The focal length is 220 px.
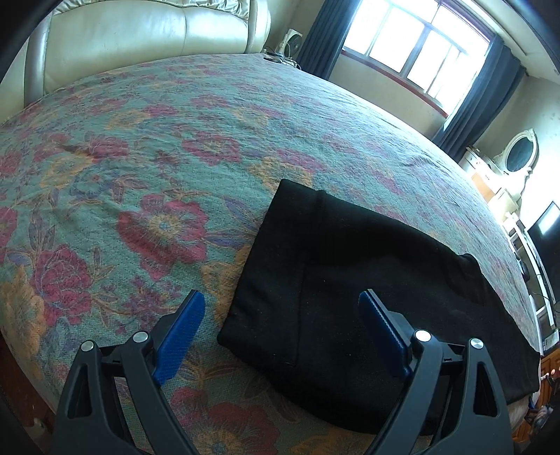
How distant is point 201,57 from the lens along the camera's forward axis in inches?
24.74

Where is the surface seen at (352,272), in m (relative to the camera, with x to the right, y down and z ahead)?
(0.056, 0.030, 0.163)

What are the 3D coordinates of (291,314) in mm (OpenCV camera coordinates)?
(6, 50, 128)

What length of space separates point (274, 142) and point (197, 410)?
32.4 cm

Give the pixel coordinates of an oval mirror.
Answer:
(517, 157)

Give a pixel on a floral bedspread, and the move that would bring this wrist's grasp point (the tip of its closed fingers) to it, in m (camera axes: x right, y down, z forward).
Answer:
[168, 147], offset (-0.140, -0.143, 0.093)

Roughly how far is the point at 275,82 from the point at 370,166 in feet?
1.592

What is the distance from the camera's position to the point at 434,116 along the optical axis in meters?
2.222

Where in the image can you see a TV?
(546, 228)

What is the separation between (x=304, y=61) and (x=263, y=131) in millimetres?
2898

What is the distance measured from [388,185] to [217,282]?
12.45 inches

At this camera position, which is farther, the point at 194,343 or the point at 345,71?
the point at 345,71

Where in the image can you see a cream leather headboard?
[151,31]

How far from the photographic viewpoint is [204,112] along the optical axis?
0.991 ft

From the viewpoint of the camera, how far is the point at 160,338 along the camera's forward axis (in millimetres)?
69

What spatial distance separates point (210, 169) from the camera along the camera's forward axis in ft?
0.732

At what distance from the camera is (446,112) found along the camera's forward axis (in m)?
2.098

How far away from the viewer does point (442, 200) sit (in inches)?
16.47

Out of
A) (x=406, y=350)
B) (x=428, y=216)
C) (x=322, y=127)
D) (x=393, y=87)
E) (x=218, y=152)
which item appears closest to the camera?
(x=406, y=350)

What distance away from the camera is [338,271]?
0.528 ft

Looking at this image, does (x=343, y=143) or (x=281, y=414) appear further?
(x=343, y=143)
